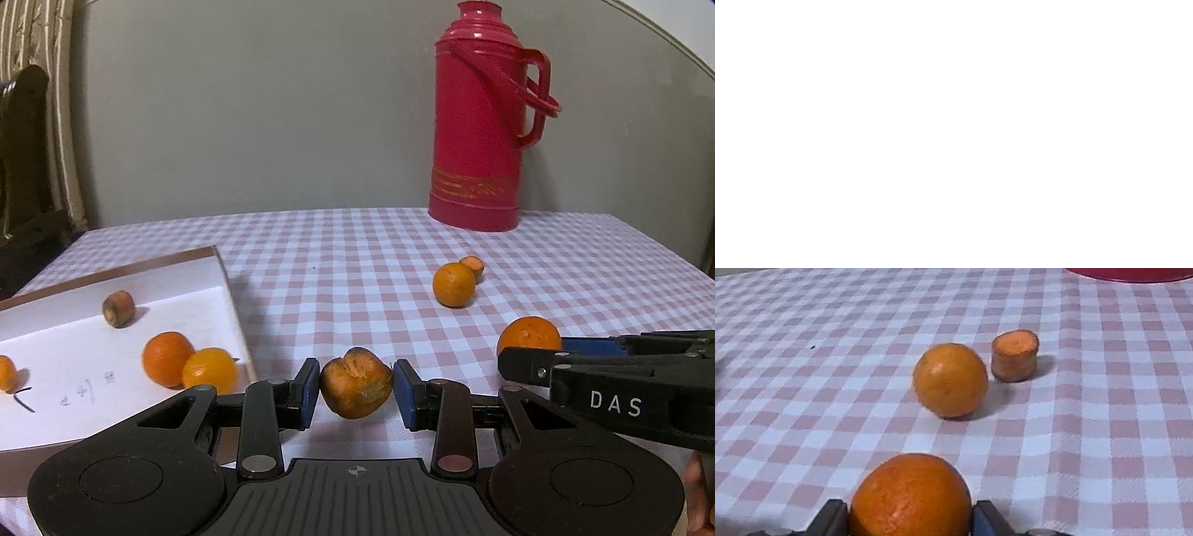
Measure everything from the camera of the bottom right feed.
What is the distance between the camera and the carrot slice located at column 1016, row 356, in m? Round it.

0.28

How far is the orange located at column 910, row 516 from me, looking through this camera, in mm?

130

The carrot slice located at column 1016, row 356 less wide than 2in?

Yep.

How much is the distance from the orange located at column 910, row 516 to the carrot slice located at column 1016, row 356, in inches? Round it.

7

